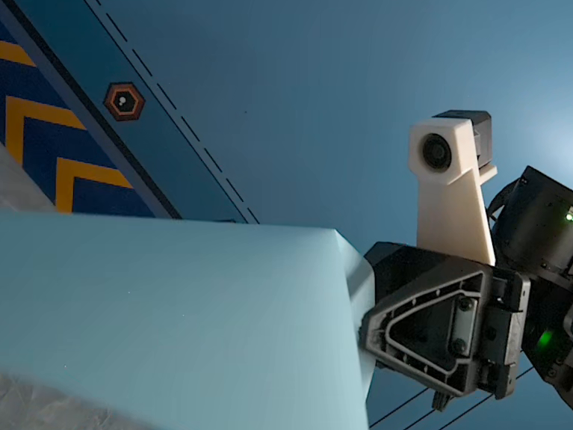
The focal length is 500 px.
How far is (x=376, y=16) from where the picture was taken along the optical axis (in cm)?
58.7

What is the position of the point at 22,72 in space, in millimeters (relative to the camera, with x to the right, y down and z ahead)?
(-295, -155, 637)

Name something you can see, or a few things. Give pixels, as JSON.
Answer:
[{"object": "paper", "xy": [63, 310]}]

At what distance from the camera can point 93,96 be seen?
0.64 meters

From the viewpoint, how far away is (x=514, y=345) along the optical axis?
0.27 m

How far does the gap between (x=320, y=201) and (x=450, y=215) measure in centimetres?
37.7

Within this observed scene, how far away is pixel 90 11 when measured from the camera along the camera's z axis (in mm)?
612

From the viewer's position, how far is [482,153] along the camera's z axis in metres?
0.28

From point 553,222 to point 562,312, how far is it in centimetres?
6.4

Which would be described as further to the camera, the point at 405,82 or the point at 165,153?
the point at 165,153

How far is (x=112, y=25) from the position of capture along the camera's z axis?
0.61m

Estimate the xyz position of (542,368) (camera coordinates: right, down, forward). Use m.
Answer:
(0.183, 0.102, 0.335)

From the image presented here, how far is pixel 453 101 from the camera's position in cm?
60.8

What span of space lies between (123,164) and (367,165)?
0.30 metres

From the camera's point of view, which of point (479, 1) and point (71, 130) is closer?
point (479, 1)

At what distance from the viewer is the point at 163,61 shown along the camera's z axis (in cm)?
62.2

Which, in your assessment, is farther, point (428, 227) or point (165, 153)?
point (165, 153)

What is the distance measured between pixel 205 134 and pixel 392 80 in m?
0.24
